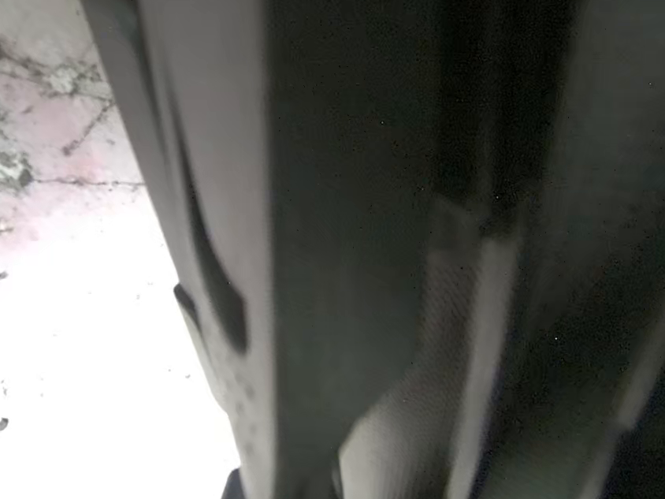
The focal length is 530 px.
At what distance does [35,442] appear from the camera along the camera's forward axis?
0.15 m

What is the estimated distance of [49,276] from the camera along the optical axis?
0.438 ft

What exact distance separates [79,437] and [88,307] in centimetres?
4.6

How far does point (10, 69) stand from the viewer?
0.345 feet

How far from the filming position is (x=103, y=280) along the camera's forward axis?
5.76 inches

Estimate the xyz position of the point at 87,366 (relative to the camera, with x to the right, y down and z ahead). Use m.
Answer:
(-0.074, 0.033, 0.156)

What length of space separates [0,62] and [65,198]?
3.5cm

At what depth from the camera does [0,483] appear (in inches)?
5.97

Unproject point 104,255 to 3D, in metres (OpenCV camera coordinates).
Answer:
(-0.064, 0.001, 0.143)

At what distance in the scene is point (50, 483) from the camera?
6.52 inches

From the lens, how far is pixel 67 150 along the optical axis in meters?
0.12

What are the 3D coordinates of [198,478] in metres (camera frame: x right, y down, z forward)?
(-0.057, 0.088, 0.224)

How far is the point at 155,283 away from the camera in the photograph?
161mm

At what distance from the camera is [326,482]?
0.243ft
